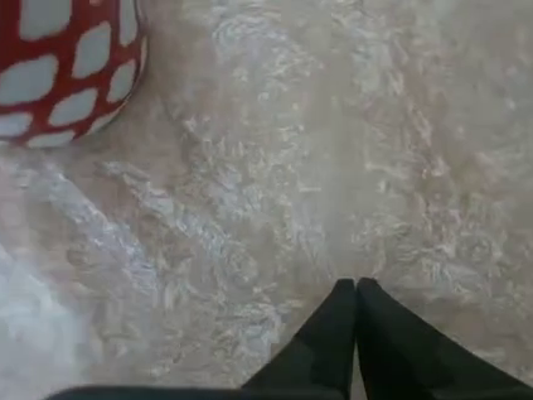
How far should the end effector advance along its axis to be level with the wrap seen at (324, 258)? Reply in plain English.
Measured along the approach axis, the fingertips are short of the wrap seen at (324, 258) by 0.7 cm.
